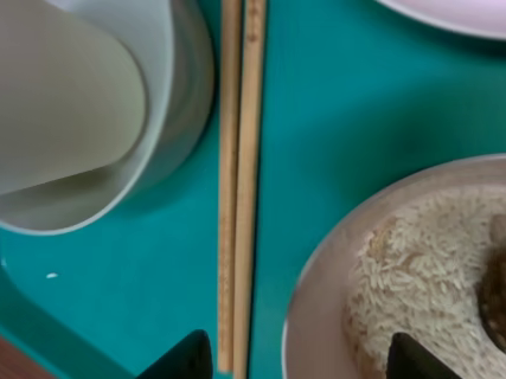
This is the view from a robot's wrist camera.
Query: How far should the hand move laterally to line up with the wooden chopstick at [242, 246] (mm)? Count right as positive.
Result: -23
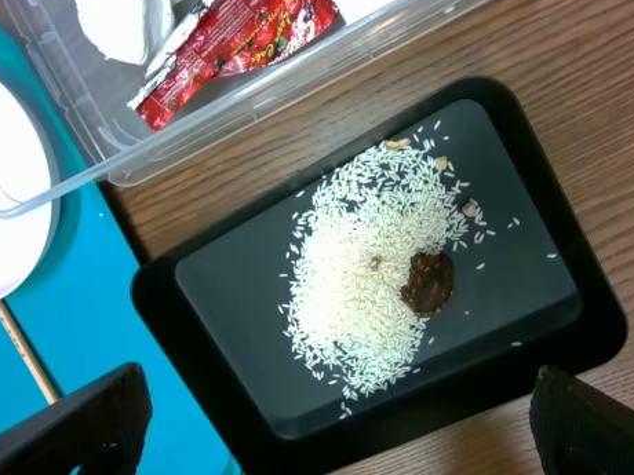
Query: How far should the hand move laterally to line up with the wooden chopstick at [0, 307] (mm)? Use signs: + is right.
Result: -277
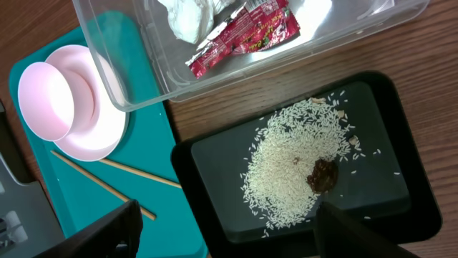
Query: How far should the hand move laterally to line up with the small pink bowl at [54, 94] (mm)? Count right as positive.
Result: -299
